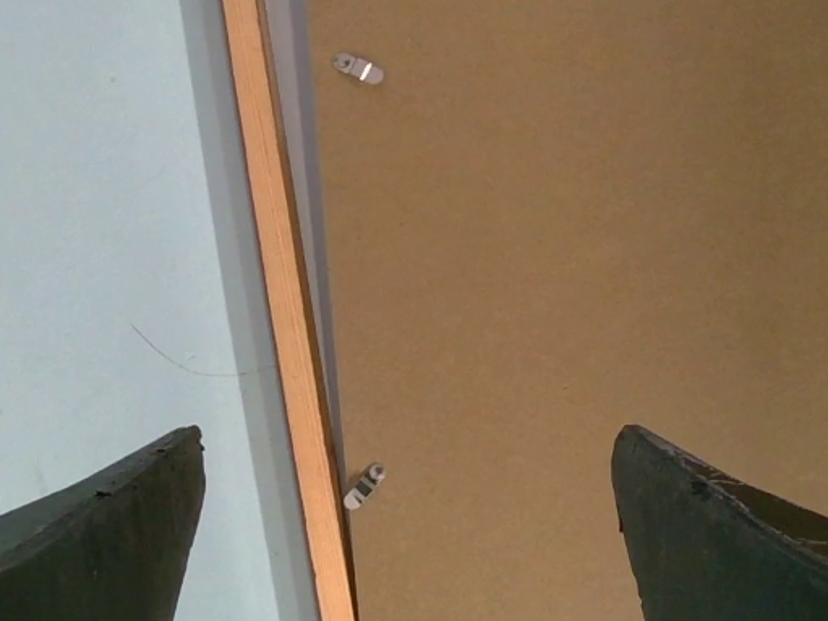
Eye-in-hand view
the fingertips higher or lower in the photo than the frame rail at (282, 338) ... lower
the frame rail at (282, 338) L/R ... left
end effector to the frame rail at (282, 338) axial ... 128 millimeters
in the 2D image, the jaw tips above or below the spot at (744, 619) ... above
